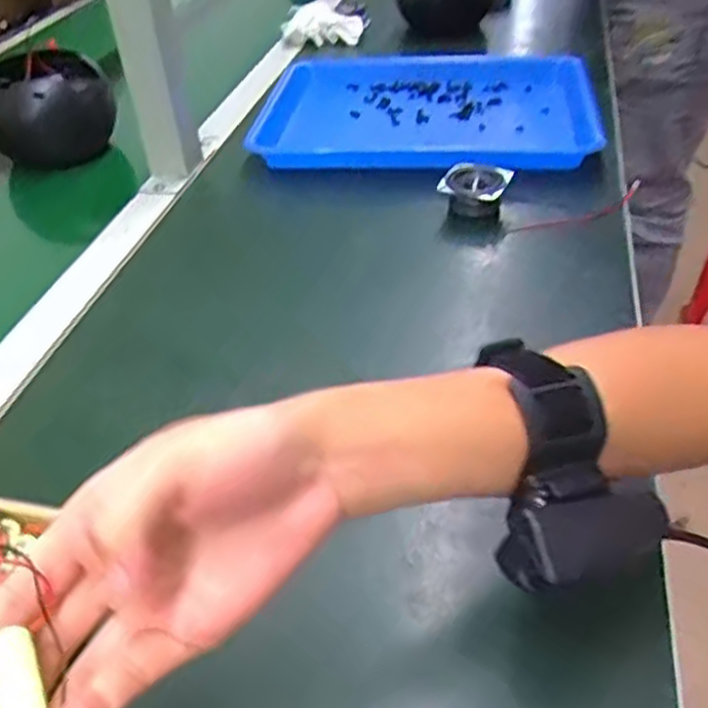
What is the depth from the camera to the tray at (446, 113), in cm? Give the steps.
Edges: (246, 134), (604, 134)
Physical size across the view ≈ 36.6 cm
Size in pixels = 604 - 246 = 358 px
Focal length ≈ 750 px
Depth = focal length × physical size / size in pixels = 750 × 36.6 / 358 = 76.7 cm
